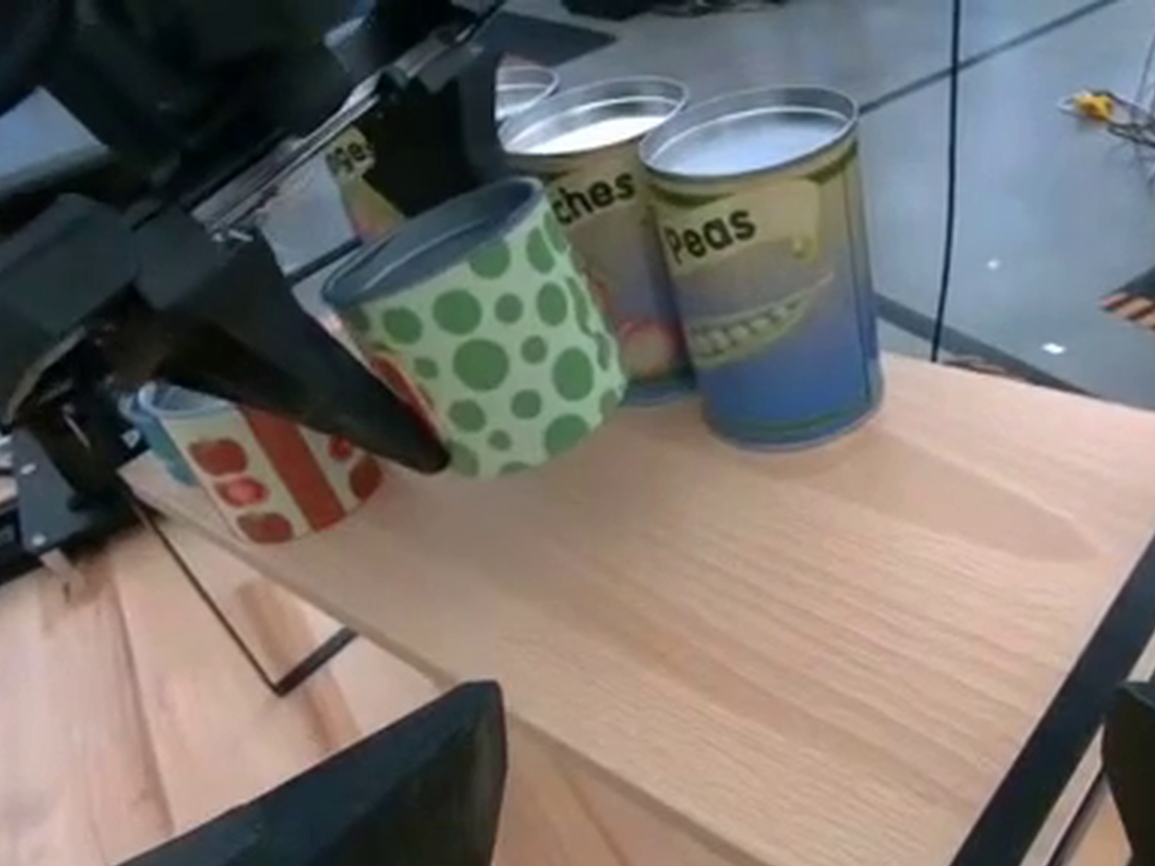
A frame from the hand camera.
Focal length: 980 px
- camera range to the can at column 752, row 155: 11 inches.
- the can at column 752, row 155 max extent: 5 inches.
